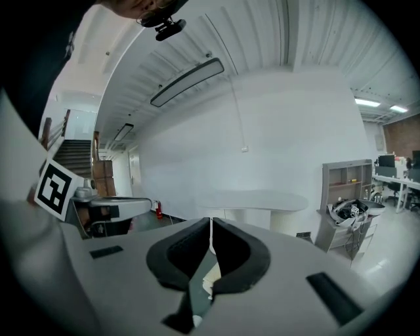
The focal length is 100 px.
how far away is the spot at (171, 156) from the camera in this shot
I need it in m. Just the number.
1.89
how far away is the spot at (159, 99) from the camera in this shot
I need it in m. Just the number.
1.18
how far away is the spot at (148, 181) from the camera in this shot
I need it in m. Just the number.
2.38
